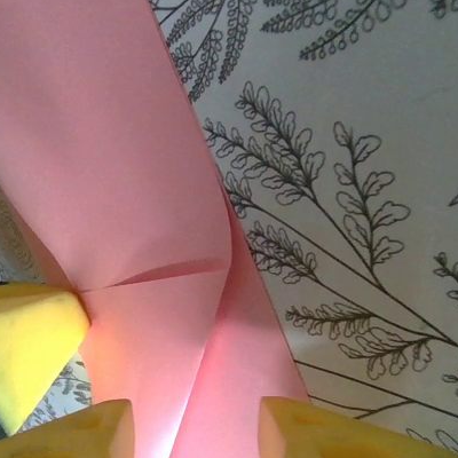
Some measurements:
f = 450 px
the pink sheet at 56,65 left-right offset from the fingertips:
3.4 centimeters left
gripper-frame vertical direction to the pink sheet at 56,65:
up
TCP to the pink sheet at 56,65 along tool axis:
5.0 centimeters
